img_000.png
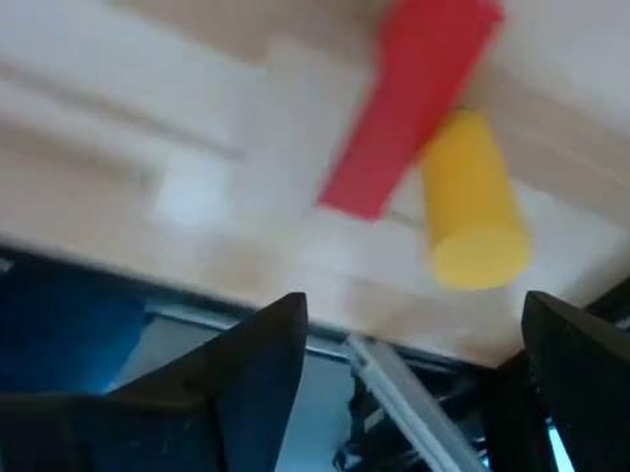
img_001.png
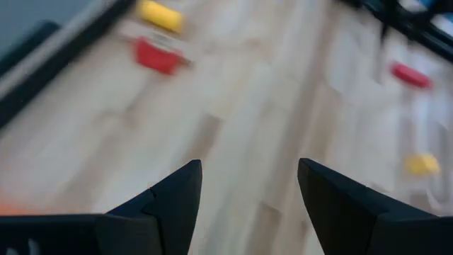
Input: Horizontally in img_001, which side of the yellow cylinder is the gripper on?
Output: right
